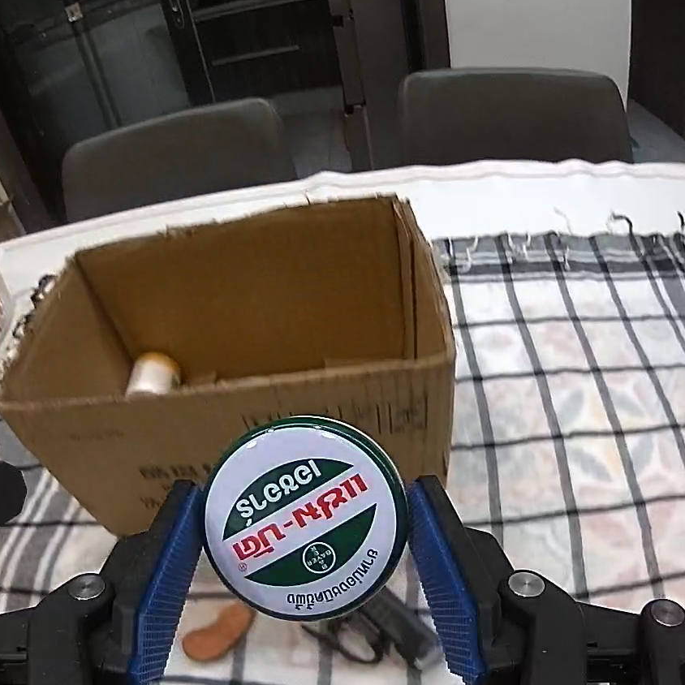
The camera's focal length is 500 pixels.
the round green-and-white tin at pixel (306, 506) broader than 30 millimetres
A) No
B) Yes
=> B
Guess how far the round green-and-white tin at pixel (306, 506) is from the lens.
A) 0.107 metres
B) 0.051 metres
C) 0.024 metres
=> A
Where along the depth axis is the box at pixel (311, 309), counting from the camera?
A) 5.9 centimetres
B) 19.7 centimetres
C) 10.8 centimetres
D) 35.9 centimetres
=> D
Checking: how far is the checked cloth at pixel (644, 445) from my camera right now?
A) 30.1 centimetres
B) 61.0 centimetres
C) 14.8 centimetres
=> A
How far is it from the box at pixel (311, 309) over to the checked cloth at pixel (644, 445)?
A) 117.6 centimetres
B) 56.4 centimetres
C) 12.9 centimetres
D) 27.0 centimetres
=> D
